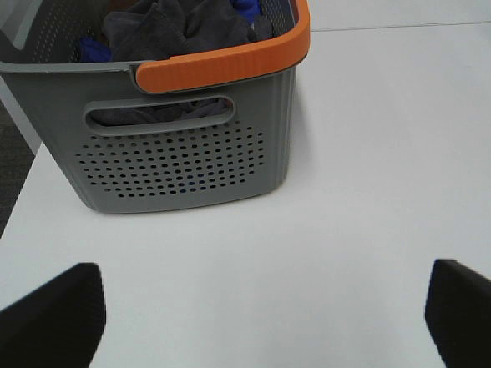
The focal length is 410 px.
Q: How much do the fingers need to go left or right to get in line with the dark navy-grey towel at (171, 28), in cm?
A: Left: 10 cm.
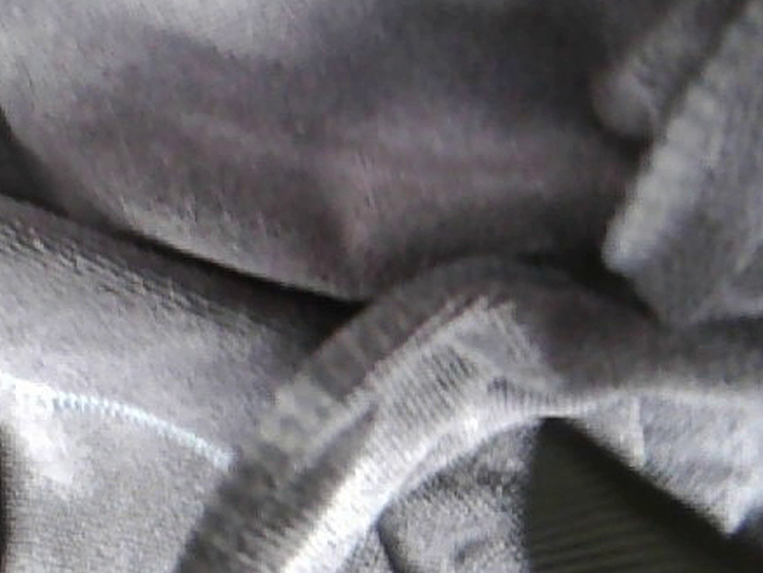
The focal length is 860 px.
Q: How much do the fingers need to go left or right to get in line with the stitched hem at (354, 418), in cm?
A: Right: 1 cm.
